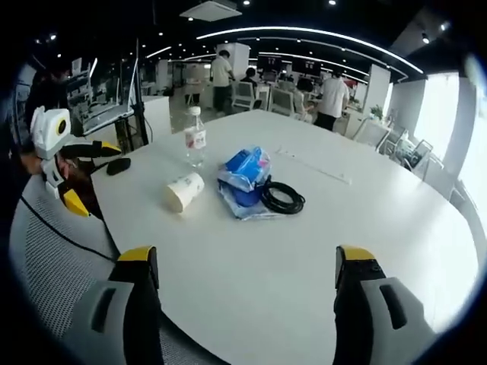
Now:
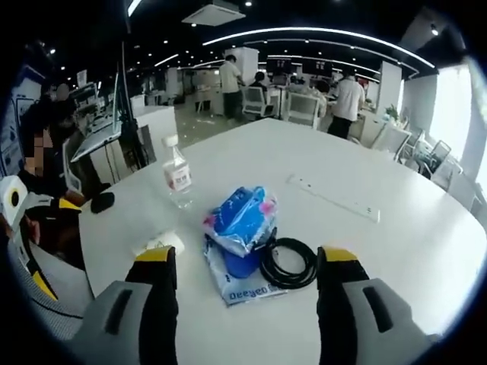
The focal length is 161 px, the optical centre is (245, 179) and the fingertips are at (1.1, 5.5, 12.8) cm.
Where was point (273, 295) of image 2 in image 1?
[273, 215]
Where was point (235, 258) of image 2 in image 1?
[242, 193]
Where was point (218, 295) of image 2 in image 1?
[231, 216]
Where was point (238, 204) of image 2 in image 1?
[241, 159]
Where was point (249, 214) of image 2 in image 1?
[250, 165]
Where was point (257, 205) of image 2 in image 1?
[256, 161]
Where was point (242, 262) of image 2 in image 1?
[247, 196]
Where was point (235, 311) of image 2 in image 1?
[245, 225]
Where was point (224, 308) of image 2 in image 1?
[237, 224]
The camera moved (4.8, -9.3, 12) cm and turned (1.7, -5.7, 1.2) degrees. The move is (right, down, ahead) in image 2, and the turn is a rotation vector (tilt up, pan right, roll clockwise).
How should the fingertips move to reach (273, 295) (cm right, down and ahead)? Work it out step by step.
Match in image 1: (273, 215)
Lens distortion: too large to triangulate
Depth by eye ~ 19.7 cm
Right of the camera ~ 4.2 cm
Down from the camera ~ 17.7 cm
Offset = (right, down, depth) - fingertips = (4.2, 17.7, 19.7) - (1.1, 5.5, 12.8) = (3.1, 12.2, 6.9) cm
Between the fingers? no
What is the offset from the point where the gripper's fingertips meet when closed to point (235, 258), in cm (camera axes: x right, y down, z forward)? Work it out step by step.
Match in image 1: (242, 193)
Lens distortion: too large to triangulate
Depth by eye ~ 25.2 cm
Right of the camera ~ -1.8 cm
Down from the camera ~ 13.4 cm
Offset = (right, down, depth) - fingertips = (-1.8, 13.4, 25.2) - (1.1, 5.5, 12.8) = (-2.9, 7.9, 12.4) cm
Between the fingers? no
